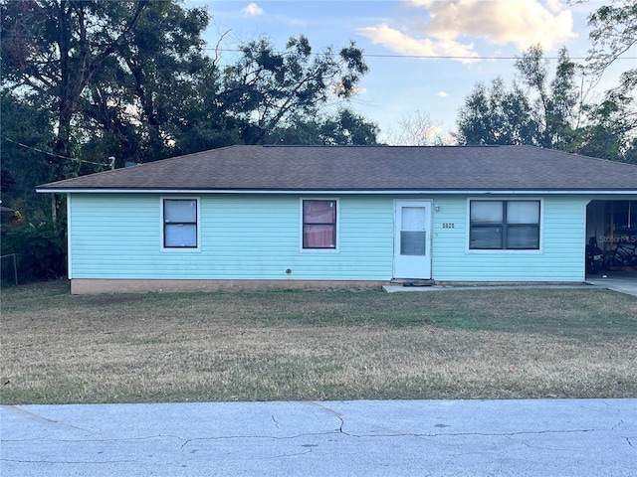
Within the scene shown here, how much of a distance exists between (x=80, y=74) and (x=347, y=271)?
54.0 feet

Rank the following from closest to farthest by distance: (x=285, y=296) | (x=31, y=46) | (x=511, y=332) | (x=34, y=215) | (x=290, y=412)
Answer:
1. (x=290, y=412)
2. (x=511, y=332)
3. (x=285, y=296)
4. (x=31, y=46)
5. (x=34, y=215)

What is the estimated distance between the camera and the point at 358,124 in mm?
33906

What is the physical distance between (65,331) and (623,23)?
18.3m

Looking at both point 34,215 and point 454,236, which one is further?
point 34,215

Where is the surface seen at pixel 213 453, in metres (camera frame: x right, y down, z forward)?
(-0.79, 1.62, 4.34)

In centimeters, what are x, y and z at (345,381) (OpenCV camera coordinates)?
(29, 152, 611)

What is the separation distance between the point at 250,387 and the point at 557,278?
35.6ft

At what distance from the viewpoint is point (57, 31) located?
24.0 metres

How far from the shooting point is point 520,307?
37.6 ft

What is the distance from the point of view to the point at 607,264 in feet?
59.8

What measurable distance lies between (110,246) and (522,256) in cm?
1044

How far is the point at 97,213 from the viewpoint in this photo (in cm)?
1470

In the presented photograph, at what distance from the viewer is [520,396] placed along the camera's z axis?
5.62 meters

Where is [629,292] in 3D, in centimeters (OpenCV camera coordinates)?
(703, 123, 1301)

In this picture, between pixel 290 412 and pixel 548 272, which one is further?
pixel 548 272

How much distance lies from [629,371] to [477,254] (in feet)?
26.7

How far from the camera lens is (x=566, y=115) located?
36781 millimetres

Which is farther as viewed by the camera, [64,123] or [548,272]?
[64,123]

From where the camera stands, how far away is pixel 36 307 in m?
12.9

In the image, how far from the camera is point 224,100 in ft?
95.5

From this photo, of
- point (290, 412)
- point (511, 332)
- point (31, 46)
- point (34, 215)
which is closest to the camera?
point (290, 412)

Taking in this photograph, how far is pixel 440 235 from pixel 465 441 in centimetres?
1027
